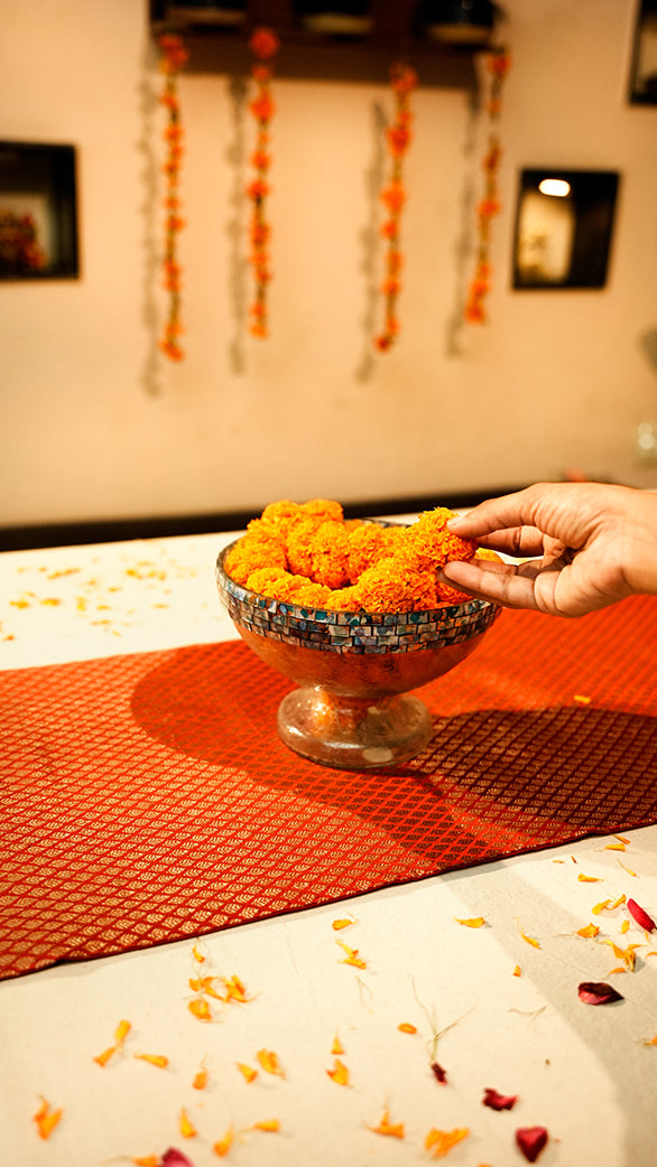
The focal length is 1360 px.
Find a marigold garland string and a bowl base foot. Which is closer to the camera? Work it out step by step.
Marigold garland string: at (173, 179), depth ≈ 278.0 cm
Bowl base foot: at (353, 728), depth ≈ 107.3 cm
Depths: 107.3 < 278.0
Closer: bowl base foot
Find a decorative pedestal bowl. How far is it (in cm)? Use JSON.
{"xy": [354, 670], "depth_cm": 100.3}
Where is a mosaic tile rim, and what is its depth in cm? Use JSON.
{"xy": [351, 622], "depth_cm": 97.7}
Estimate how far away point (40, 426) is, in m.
2.88
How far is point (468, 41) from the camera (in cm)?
283.6
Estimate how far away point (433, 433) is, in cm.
334.1
